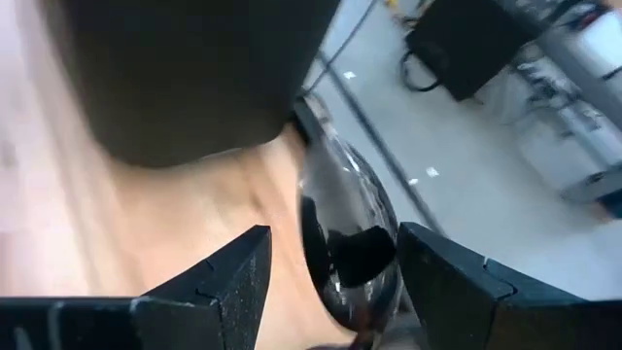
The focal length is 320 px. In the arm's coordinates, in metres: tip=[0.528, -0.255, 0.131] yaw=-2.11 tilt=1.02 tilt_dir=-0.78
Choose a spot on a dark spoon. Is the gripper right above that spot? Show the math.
Dark spoon: pixel (347, 242)
Where the gripper would land: (338, 231)
Error right in the picture ≈ 0.002 m
Error up in the picture ≈ -0.006 m
Picture right, in the arm's axes = (cos(yaw), sin(yaw)) = (cos(-2.11), sin(-2.11)) = (-0.513, -0.858)
Picture up, in the arm's axes = (-sin(yaw), cos(yaw)) = (0.858, -0.513)
Move = error right · picture right + error up · picture up = 0.002 · (-0.513, -0.858) + (-0.006) · (0.858, -0.513) = (-0.006, 0.001) m
New position = tip + move = (0.528, -0.255) + (-0.006, 0.001) = (0.522, -0.254) m
Length of the move = √((-0.006)² + 0.001²) = 0.006 m
Lined up (within 0.02 m)? 0.006 < 0.02, so yes
